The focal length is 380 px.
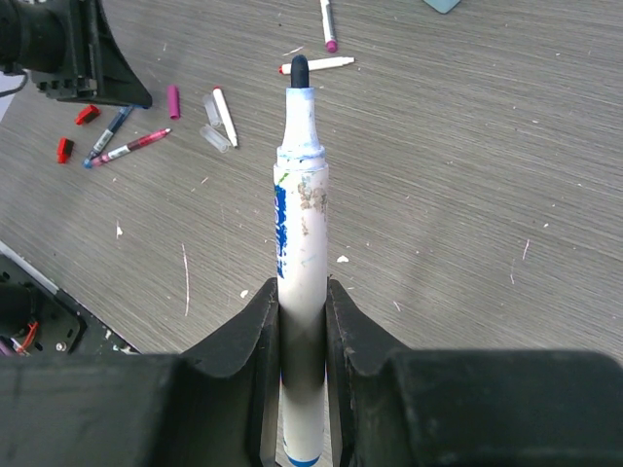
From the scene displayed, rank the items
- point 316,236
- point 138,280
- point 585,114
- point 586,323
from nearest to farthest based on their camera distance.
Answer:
point 316,236, point 586,323, point 585,114, point 138,280

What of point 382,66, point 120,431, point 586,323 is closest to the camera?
point 120,431

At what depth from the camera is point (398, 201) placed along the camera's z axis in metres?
0.350

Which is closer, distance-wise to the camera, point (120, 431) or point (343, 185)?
point (120, 431)

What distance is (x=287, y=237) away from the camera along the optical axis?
0.105 m

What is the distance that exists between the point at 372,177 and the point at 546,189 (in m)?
0.145

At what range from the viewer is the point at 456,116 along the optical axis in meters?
0.347

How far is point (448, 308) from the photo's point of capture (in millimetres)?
319

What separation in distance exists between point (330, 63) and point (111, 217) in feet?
1.033

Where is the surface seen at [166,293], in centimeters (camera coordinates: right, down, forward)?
(-15.3, 6.1, 41.8)

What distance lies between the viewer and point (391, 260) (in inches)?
13.48

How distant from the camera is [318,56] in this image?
0.408m

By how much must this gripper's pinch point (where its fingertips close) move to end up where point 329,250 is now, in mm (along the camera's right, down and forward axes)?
(24, -6, 214)

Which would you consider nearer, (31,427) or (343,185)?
(31,427)

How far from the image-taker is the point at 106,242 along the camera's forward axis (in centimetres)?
46.1

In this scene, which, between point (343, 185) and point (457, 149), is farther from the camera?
point (343, 185)

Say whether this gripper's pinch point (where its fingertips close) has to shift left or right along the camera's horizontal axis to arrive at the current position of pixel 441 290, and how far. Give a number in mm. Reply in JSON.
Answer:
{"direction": "right", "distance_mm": 117}

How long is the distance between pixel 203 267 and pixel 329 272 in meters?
0.137

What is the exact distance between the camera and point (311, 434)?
0.425ft

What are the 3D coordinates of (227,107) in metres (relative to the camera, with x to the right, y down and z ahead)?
(-0.090, -0.149, 0.435)

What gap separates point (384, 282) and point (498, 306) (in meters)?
0.093

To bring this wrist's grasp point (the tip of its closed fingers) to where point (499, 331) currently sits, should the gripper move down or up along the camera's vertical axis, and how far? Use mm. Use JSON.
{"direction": "down", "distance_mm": 57}

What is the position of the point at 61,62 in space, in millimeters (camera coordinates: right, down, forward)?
(-233, -167, 360)

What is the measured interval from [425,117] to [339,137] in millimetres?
84

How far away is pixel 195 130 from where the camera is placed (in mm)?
447

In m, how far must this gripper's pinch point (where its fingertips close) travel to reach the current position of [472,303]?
0.218

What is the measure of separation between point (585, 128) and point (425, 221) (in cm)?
14.6
